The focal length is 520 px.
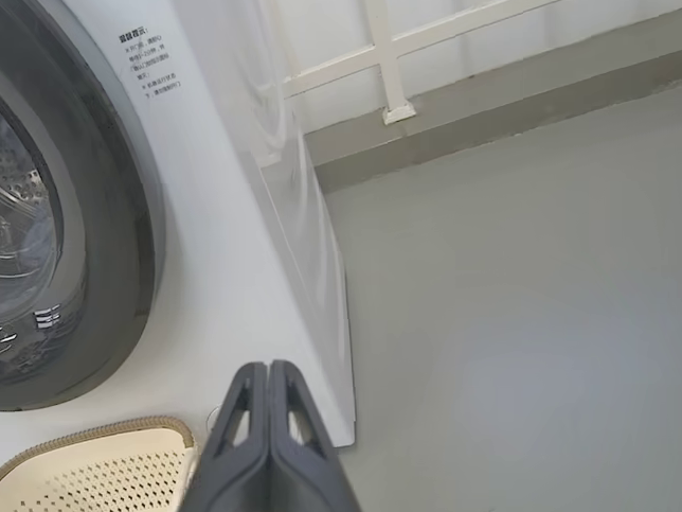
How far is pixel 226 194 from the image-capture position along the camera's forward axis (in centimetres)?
41.9

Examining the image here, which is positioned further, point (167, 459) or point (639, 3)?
point (639, 3)

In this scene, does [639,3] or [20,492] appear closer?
[20,492]

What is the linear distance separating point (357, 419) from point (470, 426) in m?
0.133

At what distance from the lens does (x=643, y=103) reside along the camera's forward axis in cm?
115.8

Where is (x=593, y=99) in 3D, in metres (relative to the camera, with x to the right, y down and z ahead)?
(0.502, -0.314, 1.153)

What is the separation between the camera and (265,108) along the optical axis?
21.51 inches

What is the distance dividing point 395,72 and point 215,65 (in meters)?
0.817

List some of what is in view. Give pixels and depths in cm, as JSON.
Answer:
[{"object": "white railing", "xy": [390, 51], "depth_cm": 113.0}]

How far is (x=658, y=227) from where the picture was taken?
0.814 metres

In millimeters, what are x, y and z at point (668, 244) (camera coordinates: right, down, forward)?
(439, -14, 776)

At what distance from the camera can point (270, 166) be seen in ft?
1.632

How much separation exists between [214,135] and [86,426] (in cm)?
39.5

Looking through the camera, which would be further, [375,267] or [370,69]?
[370,69]

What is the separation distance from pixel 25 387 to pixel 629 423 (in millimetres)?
617

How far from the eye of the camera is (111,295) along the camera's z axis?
1.368ft

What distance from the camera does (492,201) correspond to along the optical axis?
997 millimetres

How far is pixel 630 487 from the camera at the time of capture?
0.504 metres
